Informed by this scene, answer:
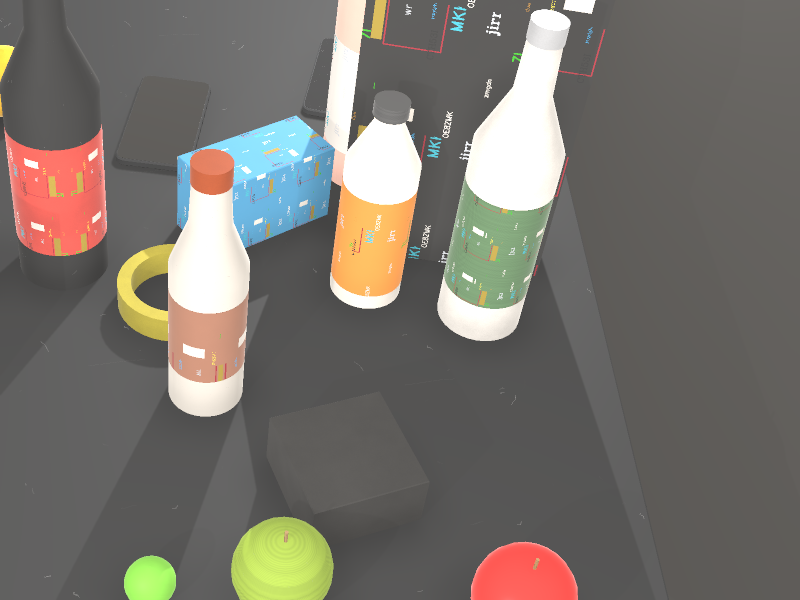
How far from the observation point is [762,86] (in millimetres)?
1277

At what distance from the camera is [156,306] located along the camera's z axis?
1.010m

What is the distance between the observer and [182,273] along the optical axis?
0.833 meters

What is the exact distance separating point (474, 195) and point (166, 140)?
0.385 m

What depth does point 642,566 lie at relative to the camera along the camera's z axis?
0.877 metres

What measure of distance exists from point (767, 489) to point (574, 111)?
476mm

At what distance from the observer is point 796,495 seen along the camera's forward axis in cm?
113.2

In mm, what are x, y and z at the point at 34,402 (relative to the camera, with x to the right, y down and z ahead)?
(-289, 81, 914)

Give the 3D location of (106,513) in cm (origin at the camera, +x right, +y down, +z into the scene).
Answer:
(-21.5, 15.7, 84.7)

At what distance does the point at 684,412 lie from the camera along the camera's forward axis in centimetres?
144.0

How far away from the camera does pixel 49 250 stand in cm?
97.7

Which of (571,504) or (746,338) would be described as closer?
(571,504)

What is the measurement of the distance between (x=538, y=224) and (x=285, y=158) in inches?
9.88

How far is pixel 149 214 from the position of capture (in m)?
1.098

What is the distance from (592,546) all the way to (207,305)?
344mm

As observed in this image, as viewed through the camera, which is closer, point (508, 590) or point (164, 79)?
point (508, 590)

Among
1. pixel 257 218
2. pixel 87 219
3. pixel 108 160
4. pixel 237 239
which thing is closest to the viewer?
pixel 237 239
